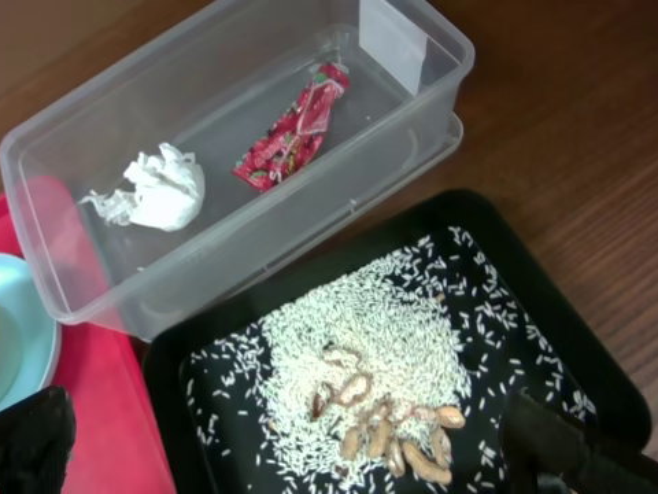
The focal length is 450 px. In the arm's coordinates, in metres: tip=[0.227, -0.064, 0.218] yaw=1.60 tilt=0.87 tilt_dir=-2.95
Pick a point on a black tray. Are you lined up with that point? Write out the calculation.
Black tray: pixel (594, 371)
Spot straight below the gripper: (353, 434)
Error right in the picture ≈ 0.148 m
Error up in the picture ≈ 0.035 m
Picture right, in the arm's axes = (cos(yaw), sin(yaw)) = (cos(1.60), sin(1.60)) = (-0.029, 1.000)
Picture up, in the arm's axes = (-sin(yaw), cos(yaw)) = (-1.000, -0.029)
Move = error right · picture right + error up · picture up = 0.148 · (-0.029, 1.000) + 0.035 · (-1.000, -0.029) = (-0.039, 0.147) m
Goal = tip + move = (0.227, -0.064) + (-0.039, 0.147) = (0.188, 0.083) m
Distance to move = √((-0.039)² + 0.147²) = 0.152 m
Lined up (within 0.02 m)? 0.152 ≥ 0.02, so no
